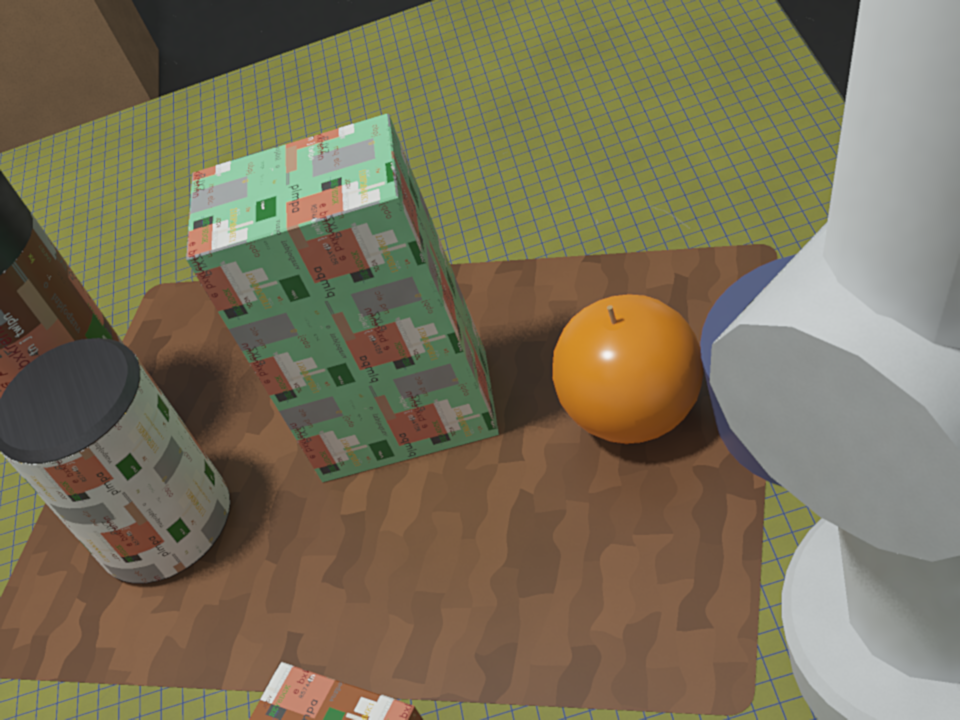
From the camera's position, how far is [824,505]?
0.392 meters

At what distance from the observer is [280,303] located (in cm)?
56.5

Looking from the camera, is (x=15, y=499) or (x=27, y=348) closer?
(x=27, y=348)

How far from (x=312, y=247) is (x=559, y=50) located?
1.210 feet

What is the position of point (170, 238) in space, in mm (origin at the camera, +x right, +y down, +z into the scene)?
(-201, -79, 833)

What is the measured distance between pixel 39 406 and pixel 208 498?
9.6 cm

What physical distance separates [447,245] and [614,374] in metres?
0.209

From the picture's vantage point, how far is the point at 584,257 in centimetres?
71.5

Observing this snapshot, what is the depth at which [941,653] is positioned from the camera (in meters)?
0.450

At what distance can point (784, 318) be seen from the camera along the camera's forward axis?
34.2cm

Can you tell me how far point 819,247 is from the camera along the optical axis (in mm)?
363

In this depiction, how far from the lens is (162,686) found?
0.601 m

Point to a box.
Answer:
[342, 298]

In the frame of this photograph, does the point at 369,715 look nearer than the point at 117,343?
Yes

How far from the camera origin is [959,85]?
260 mm

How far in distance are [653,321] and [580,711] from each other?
0.175m

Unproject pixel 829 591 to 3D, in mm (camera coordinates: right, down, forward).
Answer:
(137, 91, 501)

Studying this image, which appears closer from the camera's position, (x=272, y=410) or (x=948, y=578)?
(x=948, y=578)
